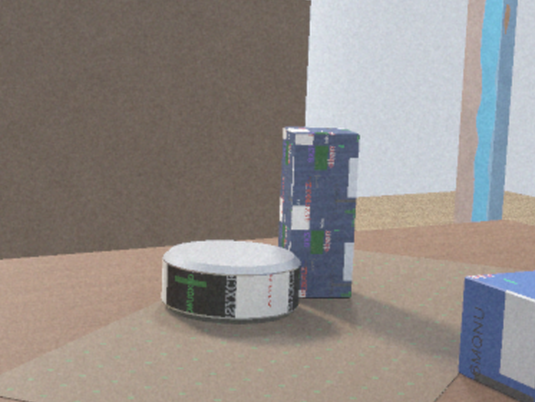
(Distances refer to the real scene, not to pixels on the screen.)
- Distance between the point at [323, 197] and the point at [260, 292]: 95 millimeters
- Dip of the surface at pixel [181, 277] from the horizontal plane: 90 deg
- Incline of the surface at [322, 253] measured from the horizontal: 90 deg
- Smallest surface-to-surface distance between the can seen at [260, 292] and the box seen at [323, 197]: 6 millimeters
